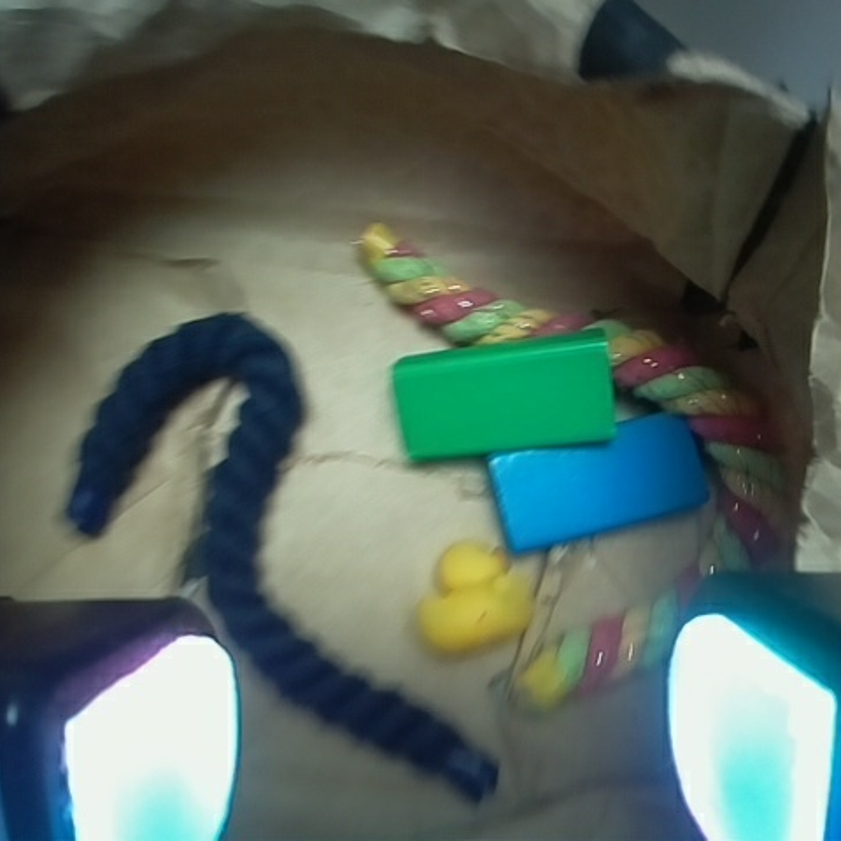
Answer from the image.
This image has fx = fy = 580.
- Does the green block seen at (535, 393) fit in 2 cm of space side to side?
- No.
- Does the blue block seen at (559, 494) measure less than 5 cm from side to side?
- Yes.
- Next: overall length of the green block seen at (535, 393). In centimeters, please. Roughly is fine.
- 6 cm.
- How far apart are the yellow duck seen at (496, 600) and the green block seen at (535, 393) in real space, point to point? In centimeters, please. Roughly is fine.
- 6 cm.
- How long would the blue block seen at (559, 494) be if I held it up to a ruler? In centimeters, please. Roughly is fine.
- 6 cm.
